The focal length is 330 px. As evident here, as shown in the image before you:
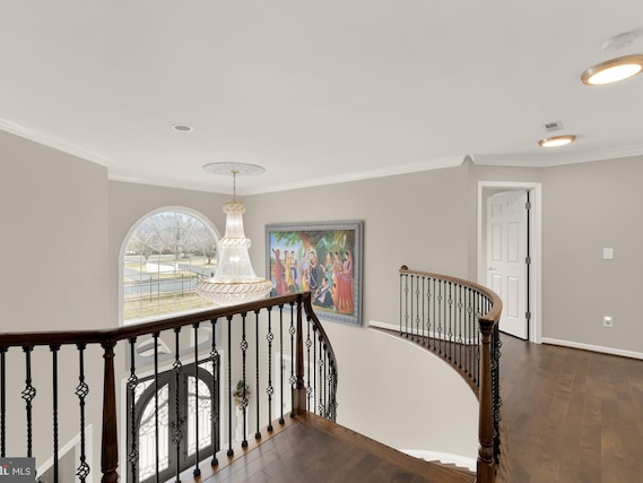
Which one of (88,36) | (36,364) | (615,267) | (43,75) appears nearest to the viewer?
(88,36)

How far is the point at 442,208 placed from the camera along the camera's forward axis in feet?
14.0

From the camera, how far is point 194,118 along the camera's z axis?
9.19 ft

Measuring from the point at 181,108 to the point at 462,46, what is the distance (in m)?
2.03

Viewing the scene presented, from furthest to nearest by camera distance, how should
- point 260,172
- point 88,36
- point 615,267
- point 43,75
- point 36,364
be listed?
point 260,172 > point 615,267 > point 36,364 > point 43,75 > point 88,36

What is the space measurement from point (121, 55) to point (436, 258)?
3.81 metres

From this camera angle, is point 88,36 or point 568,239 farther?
point 568,239

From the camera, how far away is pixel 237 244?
4.10 meters

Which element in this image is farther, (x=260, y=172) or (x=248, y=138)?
(x=260, y=172)

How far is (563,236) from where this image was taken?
4.06 m

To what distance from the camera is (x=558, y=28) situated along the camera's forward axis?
5.36 ft

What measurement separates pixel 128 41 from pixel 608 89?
306cm

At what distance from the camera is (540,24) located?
160 cm

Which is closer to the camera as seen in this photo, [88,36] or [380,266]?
[88,36]

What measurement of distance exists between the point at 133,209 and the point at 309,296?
4056 mm

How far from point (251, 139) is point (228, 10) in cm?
191

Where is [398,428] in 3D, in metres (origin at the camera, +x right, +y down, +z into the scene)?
(1.03, 2.51, 4.46)

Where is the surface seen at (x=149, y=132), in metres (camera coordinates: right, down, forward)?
(-1.66, -1.05, 3.18)

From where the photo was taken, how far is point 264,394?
6.69 m

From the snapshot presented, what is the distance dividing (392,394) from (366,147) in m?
3.30

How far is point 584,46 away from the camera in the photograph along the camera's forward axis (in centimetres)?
178

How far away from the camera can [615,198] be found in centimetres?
377

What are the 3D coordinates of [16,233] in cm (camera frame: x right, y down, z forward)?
(-275, -7, 296)
